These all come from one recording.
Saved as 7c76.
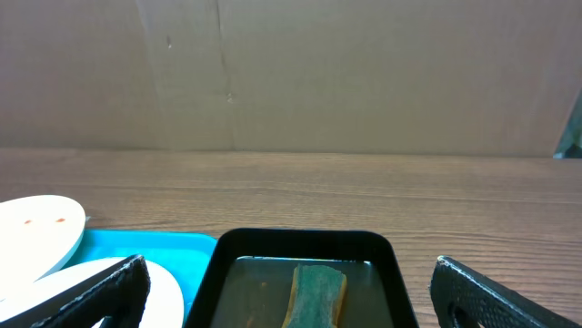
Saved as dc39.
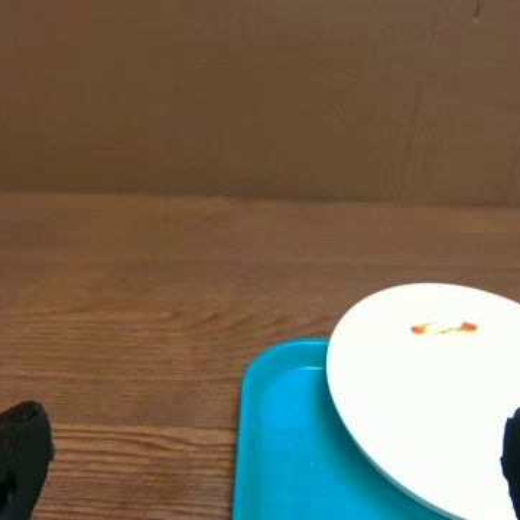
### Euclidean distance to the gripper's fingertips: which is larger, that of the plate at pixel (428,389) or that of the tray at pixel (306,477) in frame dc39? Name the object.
The plate

